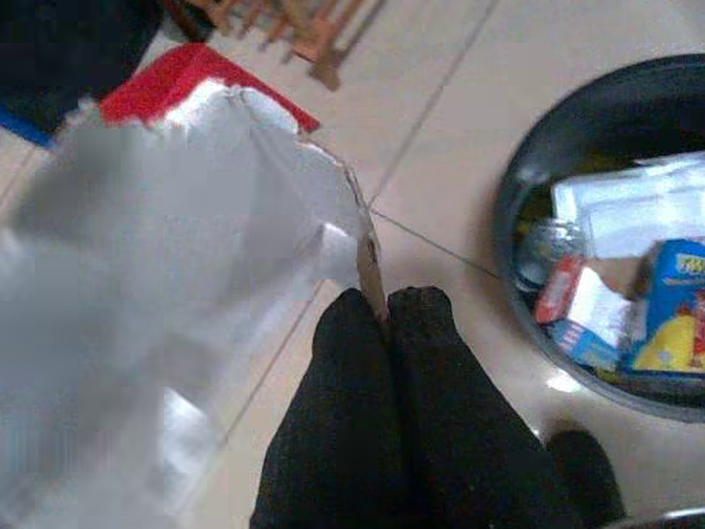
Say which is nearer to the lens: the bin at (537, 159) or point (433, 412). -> Point (433, 412).
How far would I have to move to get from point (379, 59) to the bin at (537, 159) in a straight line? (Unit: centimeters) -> About 31.2 centimeters.
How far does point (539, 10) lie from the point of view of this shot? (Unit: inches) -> About 26.6 inches.
